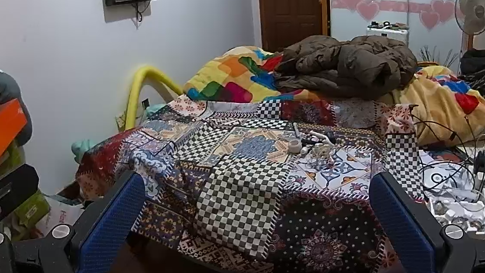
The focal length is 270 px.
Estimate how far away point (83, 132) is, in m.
1.293
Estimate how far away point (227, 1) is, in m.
2.732
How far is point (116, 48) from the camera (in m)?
1.481
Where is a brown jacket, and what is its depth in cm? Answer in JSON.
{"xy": [364, 66], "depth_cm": 80.7}
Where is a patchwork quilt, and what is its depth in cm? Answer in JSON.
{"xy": [241, 205], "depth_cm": 61.4}
